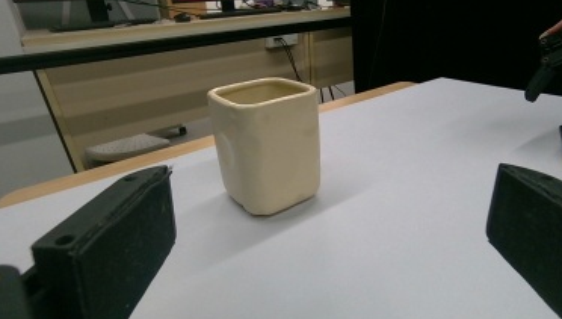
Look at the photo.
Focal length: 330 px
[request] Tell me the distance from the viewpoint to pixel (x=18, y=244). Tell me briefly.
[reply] The distance between the lens and pixel (x=18, y=244) is 30.1 centimetres.
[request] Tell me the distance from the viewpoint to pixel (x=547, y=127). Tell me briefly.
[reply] The distance between the lens and pixel (x=547, y=127) is 42.8 centimetres.
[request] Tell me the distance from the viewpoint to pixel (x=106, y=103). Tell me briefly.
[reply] The distance between the lens and pixel (x=106, y=103) is 132.3 centimetres.
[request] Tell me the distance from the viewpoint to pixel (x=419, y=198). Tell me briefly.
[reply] The distance between the lens and pixel (x=419, y=198) is 30.7 centimetres.
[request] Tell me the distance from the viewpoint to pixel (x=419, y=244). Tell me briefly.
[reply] The distance between the lens and pixel (x=419, y=244) is 25.2 centimetres.
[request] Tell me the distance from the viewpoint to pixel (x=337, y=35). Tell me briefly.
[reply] The distance between the lens and pixel (x=337, y=35) is 180.2 centimetres.
